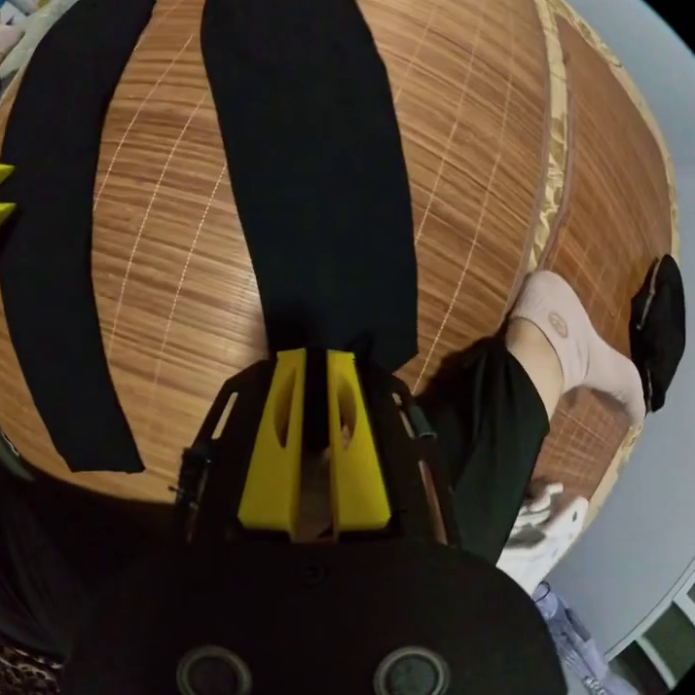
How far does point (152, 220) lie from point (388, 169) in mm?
276

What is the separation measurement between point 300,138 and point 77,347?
365 millimetres

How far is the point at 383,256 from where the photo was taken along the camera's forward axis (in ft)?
1.006

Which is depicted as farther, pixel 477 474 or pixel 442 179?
pixel 442 179

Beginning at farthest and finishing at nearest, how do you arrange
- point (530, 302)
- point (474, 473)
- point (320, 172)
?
1. point (530, 302)
2. point (320, 172)
3. point (474, 473)

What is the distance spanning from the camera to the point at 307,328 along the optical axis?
0.998ft

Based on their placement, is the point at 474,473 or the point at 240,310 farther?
the point at 240,310

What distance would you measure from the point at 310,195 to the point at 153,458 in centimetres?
38.8

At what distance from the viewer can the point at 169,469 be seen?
0.969 ft

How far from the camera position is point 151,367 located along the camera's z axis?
0.269 metres

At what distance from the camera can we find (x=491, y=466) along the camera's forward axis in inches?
8.65

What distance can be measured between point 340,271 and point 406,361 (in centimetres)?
13.9

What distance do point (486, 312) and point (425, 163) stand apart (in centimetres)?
21.3

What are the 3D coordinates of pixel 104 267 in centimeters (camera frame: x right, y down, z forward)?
(-27.9, -10.1, 23.0)

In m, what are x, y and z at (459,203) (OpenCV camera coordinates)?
(0.148, -0.186, 0.314)

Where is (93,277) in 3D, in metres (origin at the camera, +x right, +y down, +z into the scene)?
(-0.296, -0.090, 0.228)

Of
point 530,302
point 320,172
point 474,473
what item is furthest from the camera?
point 530,302

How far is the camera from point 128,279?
0.794 feet

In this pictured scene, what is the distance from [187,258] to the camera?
0.844ft

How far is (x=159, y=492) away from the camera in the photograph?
0.979 ft

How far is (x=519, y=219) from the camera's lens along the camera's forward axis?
13.32 inches

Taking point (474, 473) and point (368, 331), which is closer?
point (474, 473)

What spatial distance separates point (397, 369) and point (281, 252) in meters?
0.197
